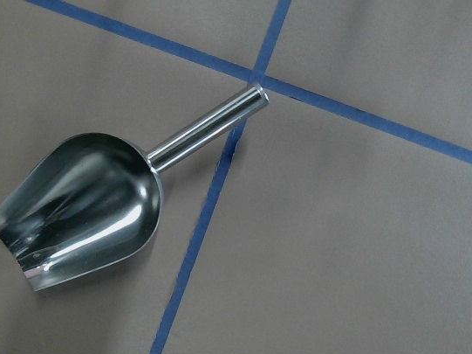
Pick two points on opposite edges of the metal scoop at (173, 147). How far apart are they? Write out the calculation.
Physical size ≈ 22.9 cm
Edges: (13, 255), (261, 88)
Size in pixels = √((261 - 13)² + (255 - 88)²) = 299 px
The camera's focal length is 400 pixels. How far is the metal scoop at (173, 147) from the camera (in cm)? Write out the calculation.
Distance = focal length × physical size / size in pixels = 400 × 22.9 / 299 = 30.6 cm
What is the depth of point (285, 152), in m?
0.33
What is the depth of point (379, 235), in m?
0.34
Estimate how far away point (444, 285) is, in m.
0.34
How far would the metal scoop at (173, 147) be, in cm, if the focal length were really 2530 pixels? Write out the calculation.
Distance = focal length × physical size / size in pixels = 2530 × 22.9 / 299 = 193.8 cm
